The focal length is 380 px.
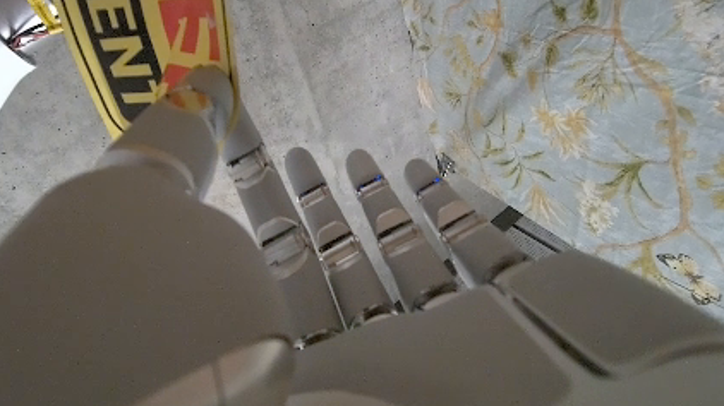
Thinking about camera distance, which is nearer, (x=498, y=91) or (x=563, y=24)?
(x=563, y=24)

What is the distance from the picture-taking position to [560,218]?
2.494ft

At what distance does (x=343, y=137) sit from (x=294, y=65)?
0.770 feet

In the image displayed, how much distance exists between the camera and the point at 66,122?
0.66 m

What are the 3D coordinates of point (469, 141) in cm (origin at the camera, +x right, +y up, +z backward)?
(23.8, 12.6, -89.7)

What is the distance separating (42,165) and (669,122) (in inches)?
38.12

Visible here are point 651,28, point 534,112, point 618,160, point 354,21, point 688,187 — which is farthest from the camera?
point 354,21

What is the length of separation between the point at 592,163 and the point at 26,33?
71.3 cm

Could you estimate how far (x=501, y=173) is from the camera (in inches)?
33.37

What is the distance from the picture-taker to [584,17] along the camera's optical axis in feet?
1.73

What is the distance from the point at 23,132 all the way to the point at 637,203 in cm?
99.8

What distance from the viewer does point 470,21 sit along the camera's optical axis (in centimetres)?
71.4

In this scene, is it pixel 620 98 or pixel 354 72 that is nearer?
pixel 620 98

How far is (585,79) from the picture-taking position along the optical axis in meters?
0.57

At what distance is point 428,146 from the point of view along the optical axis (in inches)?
50.44

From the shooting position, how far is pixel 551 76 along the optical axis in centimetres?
61.2

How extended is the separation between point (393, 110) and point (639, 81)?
678 millimetres

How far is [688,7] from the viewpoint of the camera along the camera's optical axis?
16.84 inches

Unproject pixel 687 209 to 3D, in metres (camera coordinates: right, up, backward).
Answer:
(0.426, -0.010, -0.542)

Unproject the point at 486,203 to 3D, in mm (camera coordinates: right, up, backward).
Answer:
(512, -4, -1648)

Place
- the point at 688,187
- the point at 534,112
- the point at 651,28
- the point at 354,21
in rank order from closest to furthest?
1. the point at 651,28
2. the point at 688,187
3. the point at 534,112
4. the point at 354,21

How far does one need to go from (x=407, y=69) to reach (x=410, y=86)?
1.96 inches

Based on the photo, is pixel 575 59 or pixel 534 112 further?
pixel 534 112
